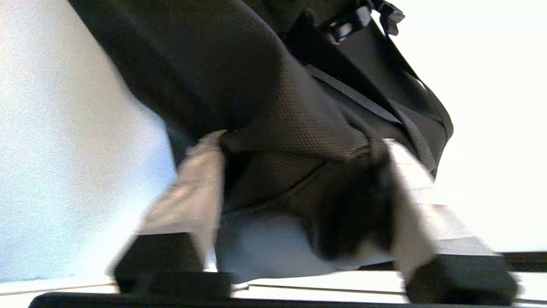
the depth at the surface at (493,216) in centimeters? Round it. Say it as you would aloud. Forty-six centimetres.
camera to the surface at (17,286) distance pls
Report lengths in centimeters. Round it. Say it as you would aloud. Forty-two centimetres.
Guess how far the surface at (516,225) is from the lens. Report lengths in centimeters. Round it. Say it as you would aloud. Forty-three centimetres.
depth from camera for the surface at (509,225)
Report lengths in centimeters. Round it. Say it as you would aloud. Forty-four centimetres.
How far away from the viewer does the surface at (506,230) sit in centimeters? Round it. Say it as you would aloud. Forty-four centimetres.
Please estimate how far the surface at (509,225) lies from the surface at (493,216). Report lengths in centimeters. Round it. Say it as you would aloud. Two centimetres.
